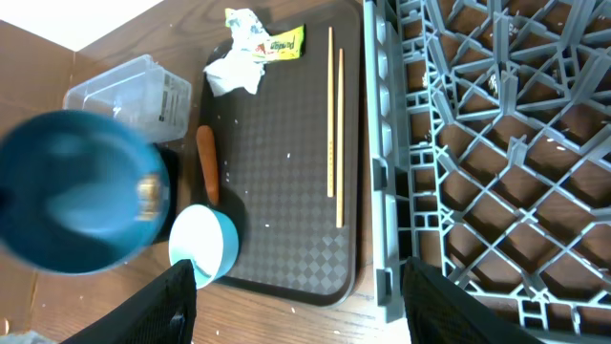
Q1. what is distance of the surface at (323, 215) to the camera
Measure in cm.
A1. About 39.9 cm from the camera.

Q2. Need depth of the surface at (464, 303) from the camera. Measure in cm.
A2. It's roughly 6.7 cm from the lens.

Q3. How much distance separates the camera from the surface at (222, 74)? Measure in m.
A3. 0.528 m.

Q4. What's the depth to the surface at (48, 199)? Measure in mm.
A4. It's 403 mm away.

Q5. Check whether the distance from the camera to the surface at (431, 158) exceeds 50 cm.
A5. No

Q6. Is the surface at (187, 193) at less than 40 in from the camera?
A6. Yes

